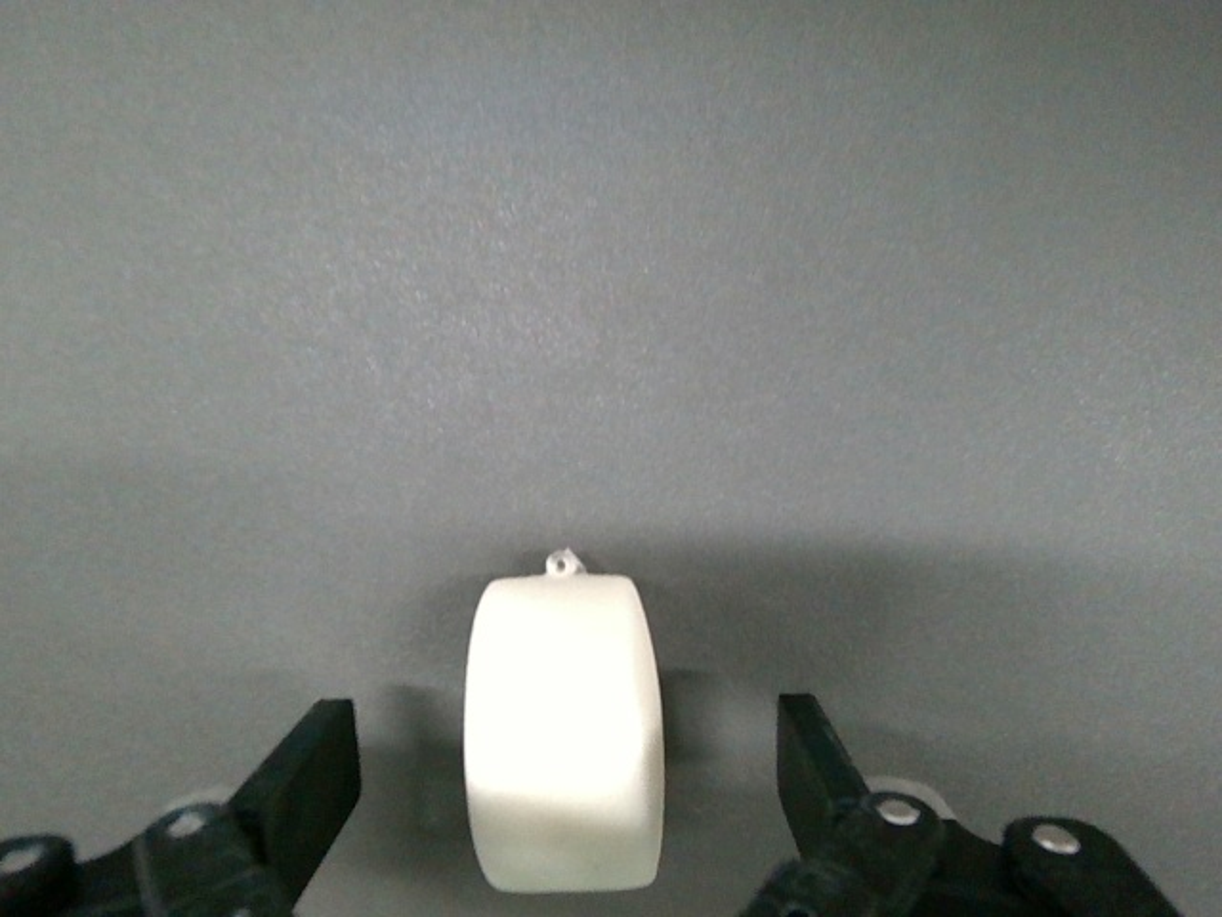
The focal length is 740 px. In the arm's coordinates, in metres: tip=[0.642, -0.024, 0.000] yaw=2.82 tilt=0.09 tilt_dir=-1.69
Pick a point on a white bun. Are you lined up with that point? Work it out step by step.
White bun: at (566, 736)
Going straight down, the gripper lands at: (570, 746)
Offset right in the picture ≈ 0.002 m
Offset up in the picture ≈ 0.011 m
Picture right, in the arm's axes = (cos(yaw), sin(yaw)) = (cos(2.82), sin(2.82)) = (-0.949, 0.316)
Picture up, in the arm's axes = (-sin(yaw), cos(yaw)) = (-0.316, -0.949)
Move = offset right · picture right + offset up · picture up = 0.002 · (-0.949, 0.316) + 0.011 · (-0.316, -0.949) = (-0.005, -0.010) m
New position = tip + move = (0.642, -0.024) + (-0.005, -0.010) = (0.637, -0.034) m
Length of the move = √((-0.005)² + (-0.010)²) = 0.011 m
Lined up (within 0.02 m)? 0.011 < 0.02, so yes
